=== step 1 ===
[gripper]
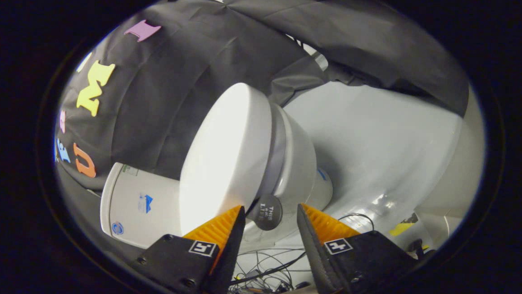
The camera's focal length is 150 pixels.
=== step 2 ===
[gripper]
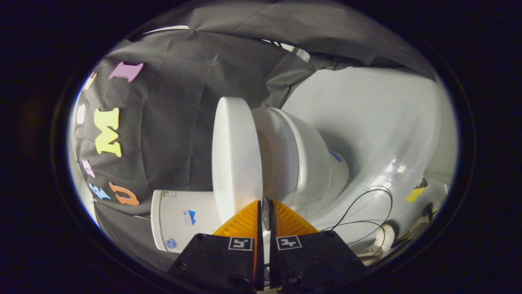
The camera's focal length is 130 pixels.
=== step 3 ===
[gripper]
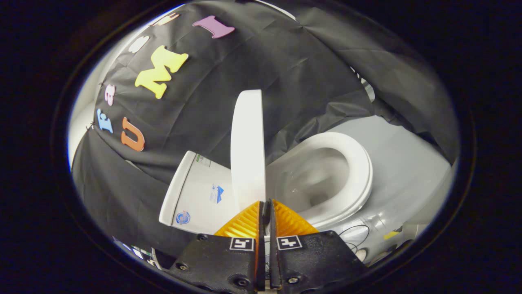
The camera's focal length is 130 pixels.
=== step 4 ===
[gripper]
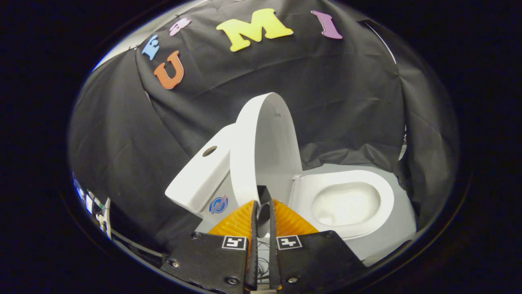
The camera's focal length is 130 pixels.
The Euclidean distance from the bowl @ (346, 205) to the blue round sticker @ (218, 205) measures 0.519 m.
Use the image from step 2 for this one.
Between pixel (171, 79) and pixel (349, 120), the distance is 1.042 m.
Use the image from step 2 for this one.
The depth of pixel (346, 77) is 0.439 m.
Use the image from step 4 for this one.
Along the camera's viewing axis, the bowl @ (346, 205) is 0.440 m out.
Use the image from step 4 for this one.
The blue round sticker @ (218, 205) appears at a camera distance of 0.241 m.
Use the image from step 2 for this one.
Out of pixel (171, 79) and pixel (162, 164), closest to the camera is pixel (171, 79).
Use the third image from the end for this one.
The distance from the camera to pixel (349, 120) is 0.452 m.
